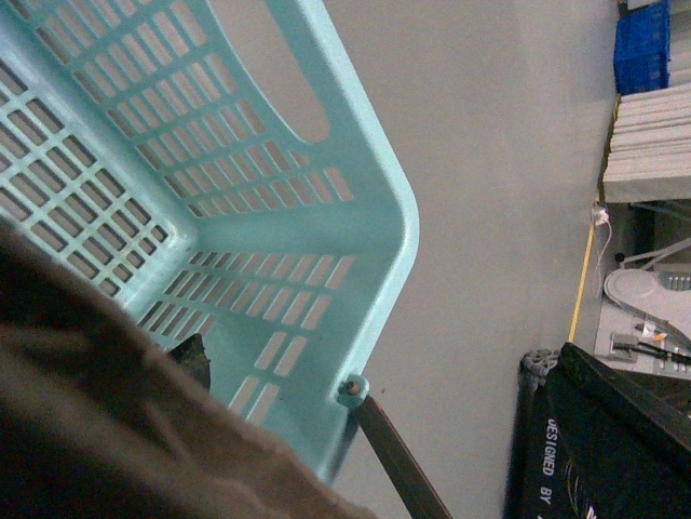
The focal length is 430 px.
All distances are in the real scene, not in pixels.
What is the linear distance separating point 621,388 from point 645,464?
0.52 inches

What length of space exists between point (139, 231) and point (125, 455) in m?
0.306

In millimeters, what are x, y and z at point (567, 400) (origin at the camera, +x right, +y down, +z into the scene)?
(53, 32, 102)

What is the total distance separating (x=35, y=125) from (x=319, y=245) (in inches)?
8.07

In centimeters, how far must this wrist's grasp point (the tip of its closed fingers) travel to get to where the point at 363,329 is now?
12.3

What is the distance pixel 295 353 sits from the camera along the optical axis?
0.249m

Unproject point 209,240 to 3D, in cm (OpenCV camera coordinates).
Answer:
(-11.1, -2.0, 35.3)

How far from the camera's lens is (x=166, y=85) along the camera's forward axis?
260 millimetres

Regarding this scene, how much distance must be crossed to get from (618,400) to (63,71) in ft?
1.135

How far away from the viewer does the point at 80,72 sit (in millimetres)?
277

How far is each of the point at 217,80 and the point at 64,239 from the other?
0.163 meters

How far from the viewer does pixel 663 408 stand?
0.074 metres

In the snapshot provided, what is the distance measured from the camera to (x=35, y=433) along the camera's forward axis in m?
0.077

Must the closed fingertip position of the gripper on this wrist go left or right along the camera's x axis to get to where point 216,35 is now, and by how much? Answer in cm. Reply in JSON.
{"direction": "left", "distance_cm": 7.6}

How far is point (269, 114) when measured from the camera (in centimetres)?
24.4

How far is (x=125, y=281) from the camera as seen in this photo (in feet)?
1.083

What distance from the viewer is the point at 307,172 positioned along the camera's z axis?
0.848ft

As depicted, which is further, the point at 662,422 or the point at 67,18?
the point at 67,18

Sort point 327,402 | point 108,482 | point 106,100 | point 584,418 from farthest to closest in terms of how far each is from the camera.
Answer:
1. point 106,100
2. point 327,402
3. point 584,418
4. point 108,482

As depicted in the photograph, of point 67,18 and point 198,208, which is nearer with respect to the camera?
point 67,18

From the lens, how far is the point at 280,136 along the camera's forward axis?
251 mm

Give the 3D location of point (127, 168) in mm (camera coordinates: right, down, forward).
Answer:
(-165, -74, 325)

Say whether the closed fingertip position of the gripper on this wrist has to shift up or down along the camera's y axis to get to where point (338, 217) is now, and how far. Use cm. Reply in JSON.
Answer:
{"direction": "up", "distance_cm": 4.8}

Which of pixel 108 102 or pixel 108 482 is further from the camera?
pixel 108 102

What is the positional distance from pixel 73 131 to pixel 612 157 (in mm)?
2603

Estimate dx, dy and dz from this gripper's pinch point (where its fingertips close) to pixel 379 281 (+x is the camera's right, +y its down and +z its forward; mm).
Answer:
(9, -9, 135)

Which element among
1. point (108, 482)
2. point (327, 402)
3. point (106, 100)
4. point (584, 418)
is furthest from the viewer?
point (106, 100)
